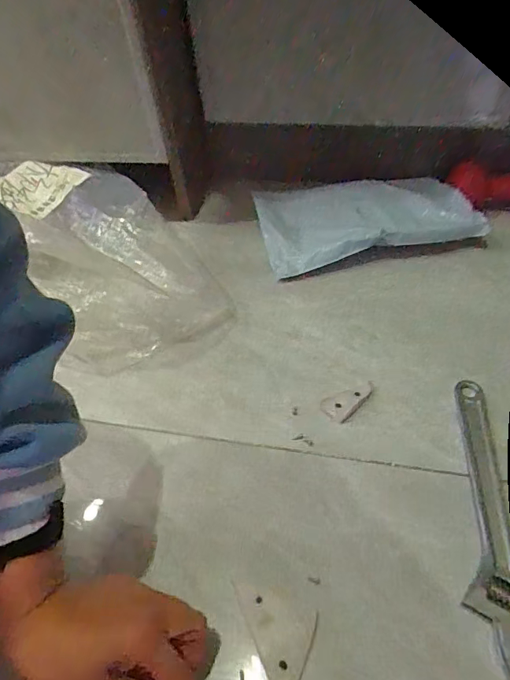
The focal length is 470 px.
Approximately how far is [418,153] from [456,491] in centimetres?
57.9

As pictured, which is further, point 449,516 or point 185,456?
point 185,456

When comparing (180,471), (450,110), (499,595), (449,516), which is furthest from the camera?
(450,110)

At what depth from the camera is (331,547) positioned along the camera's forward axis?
0.389 metres

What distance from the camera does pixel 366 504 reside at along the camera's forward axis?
1.350 ft

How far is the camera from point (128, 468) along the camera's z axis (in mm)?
450

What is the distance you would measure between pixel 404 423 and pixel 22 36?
23.53 inches

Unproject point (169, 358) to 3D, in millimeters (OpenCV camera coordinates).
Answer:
(-98, 21, 540)

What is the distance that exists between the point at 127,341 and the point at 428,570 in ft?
1.281

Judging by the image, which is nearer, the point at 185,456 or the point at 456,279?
the point at 185,456

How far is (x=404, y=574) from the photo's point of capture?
366mm

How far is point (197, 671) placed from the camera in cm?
30.0

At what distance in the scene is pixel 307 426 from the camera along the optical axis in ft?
1.520

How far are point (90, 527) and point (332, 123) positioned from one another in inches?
24.67

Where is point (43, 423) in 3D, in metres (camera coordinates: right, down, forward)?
(-0.115, 0.046, 0.256)

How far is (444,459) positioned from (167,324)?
1.122ft

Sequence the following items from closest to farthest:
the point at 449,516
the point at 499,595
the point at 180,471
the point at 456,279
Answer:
the point at 499,595, the point at 449,516, the point at 180,471, the point at 456,279

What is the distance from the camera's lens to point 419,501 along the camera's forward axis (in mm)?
408

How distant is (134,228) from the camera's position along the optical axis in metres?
0.576

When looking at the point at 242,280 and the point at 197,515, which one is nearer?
the point at 197,515

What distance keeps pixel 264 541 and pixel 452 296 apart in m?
0.378

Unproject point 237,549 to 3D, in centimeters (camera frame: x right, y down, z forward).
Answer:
(-1.5, 17.4, 39.0)

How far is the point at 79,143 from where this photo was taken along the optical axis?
2.214 feet
